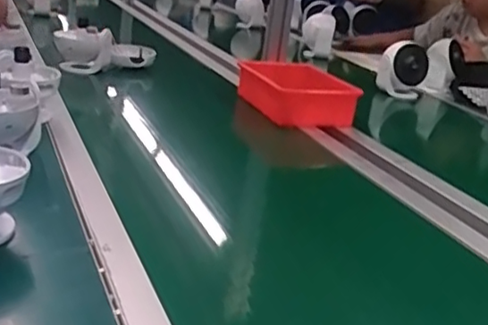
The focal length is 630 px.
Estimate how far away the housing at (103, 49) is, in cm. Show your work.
Endpoints: (58, 51), (155, 49)
Real span ≈ 21.8 cm
Span in the image = sqrt((155 - 58)^2 + (51 - 49)^2) = 97 px
Depth = focal length * real span / span in the image = 630 * 21.8 / 97 = 141.6 cm
